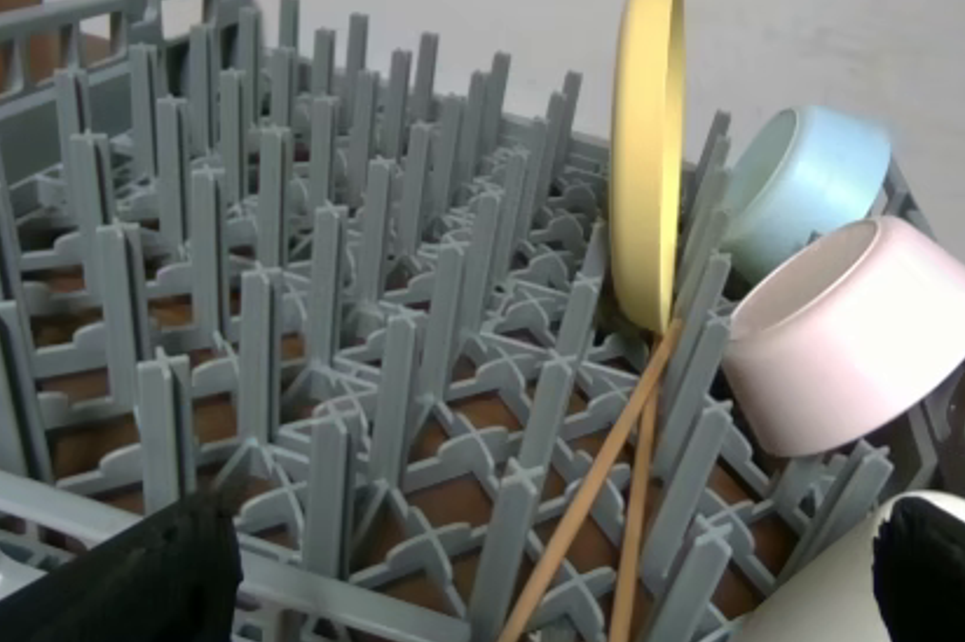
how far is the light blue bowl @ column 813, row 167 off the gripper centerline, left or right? right by 5.2 inches
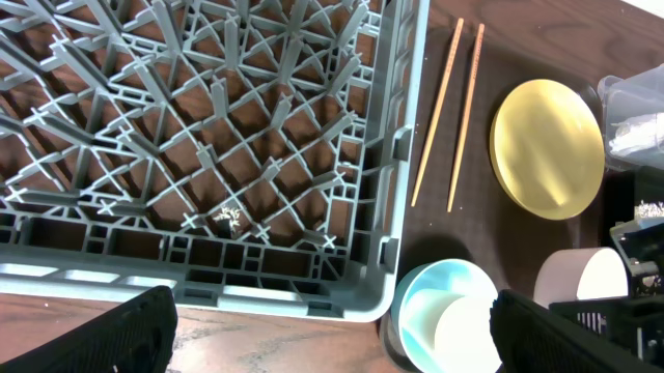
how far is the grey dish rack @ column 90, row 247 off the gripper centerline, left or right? left by 8.3 inches
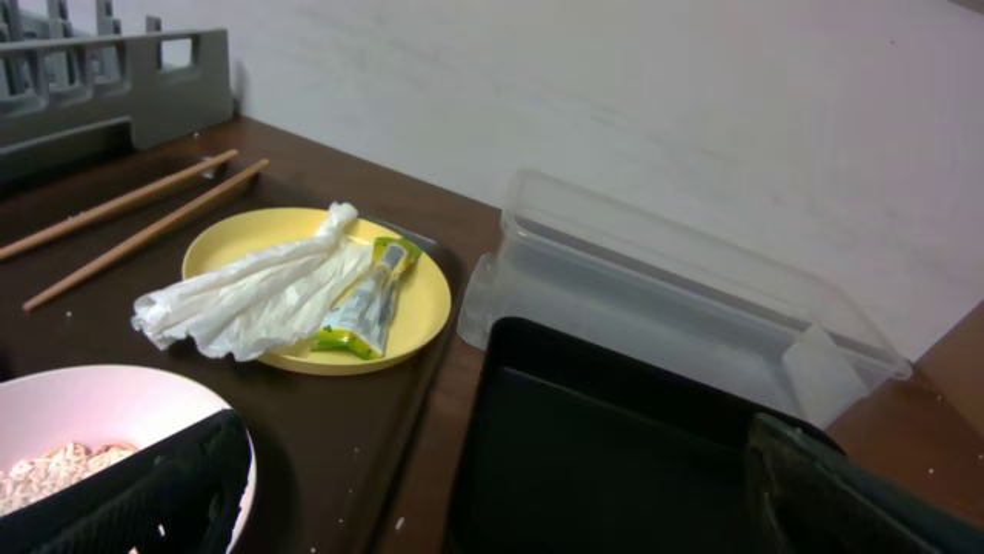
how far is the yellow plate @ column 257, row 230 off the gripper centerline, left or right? left by 7.2 inches
